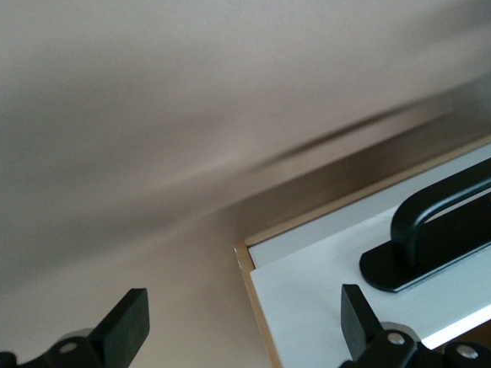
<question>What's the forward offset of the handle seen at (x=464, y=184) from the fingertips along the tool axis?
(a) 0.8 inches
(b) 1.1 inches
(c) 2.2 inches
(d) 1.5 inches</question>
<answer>c</answer>
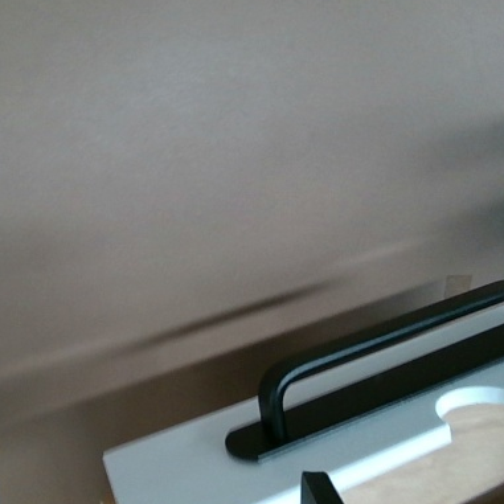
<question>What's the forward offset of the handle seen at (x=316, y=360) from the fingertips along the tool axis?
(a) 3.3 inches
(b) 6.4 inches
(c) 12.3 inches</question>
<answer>a</answer>
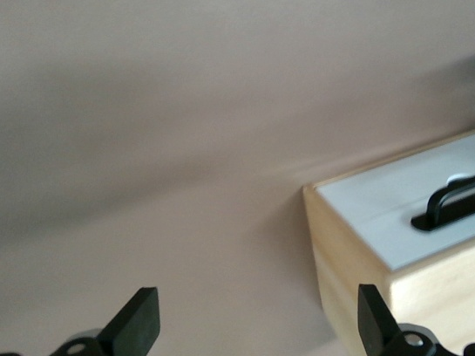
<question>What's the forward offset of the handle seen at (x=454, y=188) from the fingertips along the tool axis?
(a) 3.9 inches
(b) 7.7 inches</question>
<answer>b</answer>
